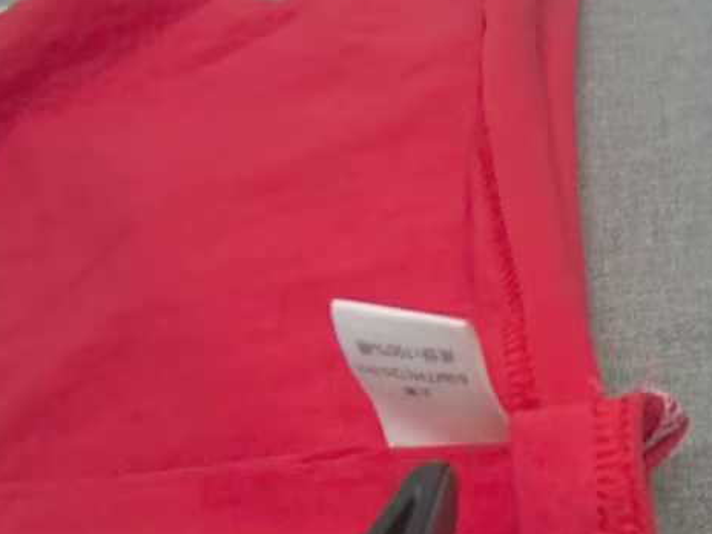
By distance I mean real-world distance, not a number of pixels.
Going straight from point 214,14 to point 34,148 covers 71 millimeters.
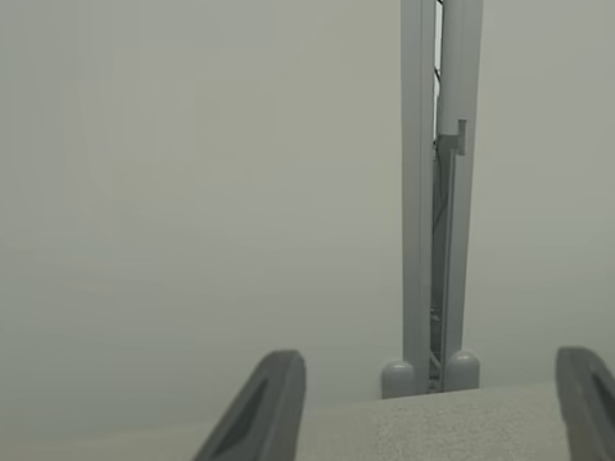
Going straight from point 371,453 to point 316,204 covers 335 millimeters.
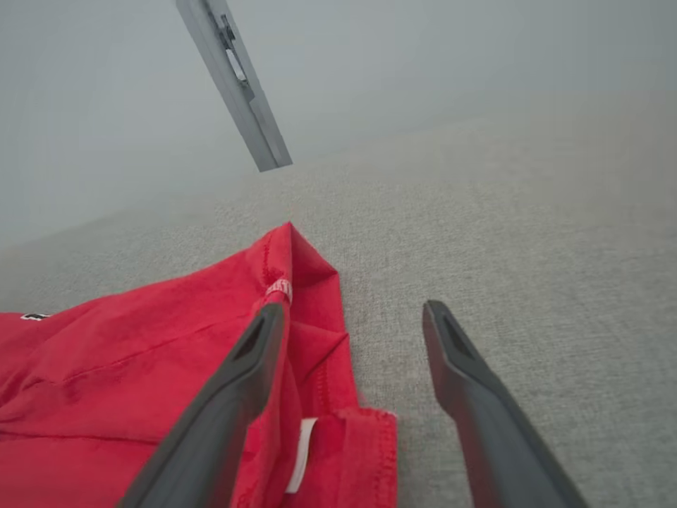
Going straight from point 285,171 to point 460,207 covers 212 millimeters.
